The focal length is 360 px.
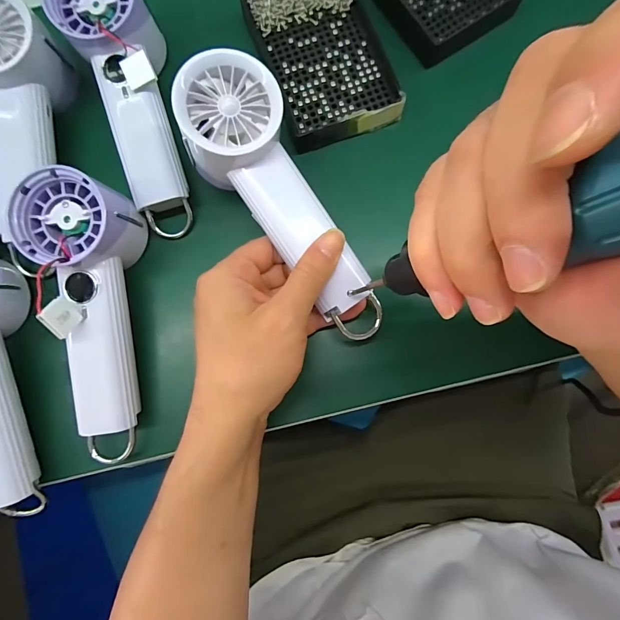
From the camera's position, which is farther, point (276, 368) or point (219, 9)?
point (219, 9)

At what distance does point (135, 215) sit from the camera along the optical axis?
0.262 meters

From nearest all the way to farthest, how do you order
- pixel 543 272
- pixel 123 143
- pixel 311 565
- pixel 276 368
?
pixel 543 272, pixel 276 368, pixel 123 143, pixel 311 565

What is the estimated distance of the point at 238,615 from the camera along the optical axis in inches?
10.39

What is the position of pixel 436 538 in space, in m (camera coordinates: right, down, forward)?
(0.119, 0.215, 0.343)

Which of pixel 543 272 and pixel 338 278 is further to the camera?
pixel 338 278

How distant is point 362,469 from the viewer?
16.69 inches

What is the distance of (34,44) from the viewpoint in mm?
248

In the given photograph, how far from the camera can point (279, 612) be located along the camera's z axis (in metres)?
0.371

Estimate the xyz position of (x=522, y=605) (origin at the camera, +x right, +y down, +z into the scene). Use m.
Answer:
(0.150, 0.208, 0.257)

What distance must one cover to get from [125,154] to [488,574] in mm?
428

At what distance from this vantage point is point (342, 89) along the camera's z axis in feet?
0.923

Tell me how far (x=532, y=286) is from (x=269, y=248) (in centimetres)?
17.2

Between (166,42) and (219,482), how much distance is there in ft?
1.126

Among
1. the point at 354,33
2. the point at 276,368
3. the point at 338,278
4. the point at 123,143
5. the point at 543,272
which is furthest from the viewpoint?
the point at 354,33

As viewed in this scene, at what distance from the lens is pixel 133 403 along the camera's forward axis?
0.251 metres

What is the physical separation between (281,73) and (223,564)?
1.171ft

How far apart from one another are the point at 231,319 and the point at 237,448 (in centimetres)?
7.3

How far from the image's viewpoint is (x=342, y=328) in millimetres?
248

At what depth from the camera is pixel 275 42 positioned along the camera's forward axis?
28.6cm

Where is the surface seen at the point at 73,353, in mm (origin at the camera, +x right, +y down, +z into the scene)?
(-161, 29, 245)

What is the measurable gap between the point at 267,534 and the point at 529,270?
0.407m

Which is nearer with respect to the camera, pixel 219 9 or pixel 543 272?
pixel 543 272
